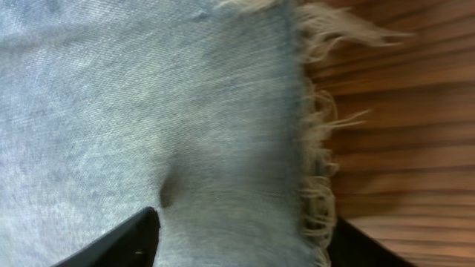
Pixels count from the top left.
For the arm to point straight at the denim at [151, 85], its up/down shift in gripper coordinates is 5 centimeters up.
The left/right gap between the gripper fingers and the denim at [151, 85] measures 3 centimeters to the left.
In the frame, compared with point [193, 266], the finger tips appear higher.
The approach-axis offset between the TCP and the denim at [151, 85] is 1 centimeter.
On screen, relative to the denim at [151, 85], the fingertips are lower.
